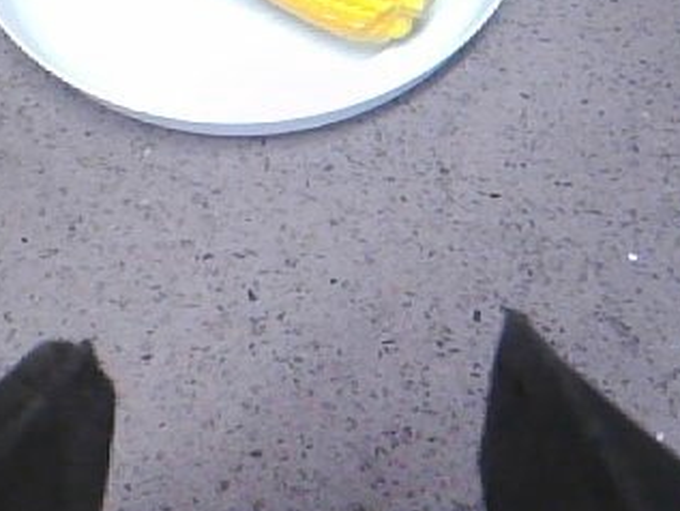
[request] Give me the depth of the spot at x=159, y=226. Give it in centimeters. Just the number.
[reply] 30
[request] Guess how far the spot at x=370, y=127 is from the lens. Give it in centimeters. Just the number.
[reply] 32
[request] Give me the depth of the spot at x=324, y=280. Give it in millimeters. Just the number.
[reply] 295
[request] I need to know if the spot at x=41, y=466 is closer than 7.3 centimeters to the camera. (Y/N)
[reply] N
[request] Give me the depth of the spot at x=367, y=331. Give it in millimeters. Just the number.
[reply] 288
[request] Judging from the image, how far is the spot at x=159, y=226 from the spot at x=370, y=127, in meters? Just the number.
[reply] 0.07
